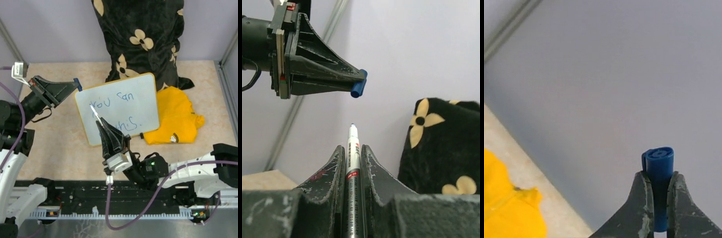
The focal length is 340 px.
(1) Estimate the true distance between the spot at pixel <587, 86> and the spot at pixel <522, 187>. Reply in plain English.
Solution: The estimated distance from the spot at pixel <522, 187> to the spot at pixel <587, 86> is 312 mm.
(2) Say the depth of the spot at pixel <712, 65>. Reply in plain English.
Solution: The z-distance from the camera to the spot at pixel <712, 65> is 816 mm.
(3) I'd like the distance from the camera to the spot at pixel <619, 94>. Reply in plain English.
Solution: Looking through the camera, the spot at pixel <619, 94> is about 913 mm away.
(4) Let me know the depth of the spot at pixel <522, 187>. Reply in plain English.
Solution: Relative to the camera, the spot at pixel <522, 187> sits at a depth of 836 mm.
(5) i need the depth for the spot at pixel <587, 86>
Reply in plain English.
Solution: The spot at pixel <587, 86> is at a depth of 945 mm.
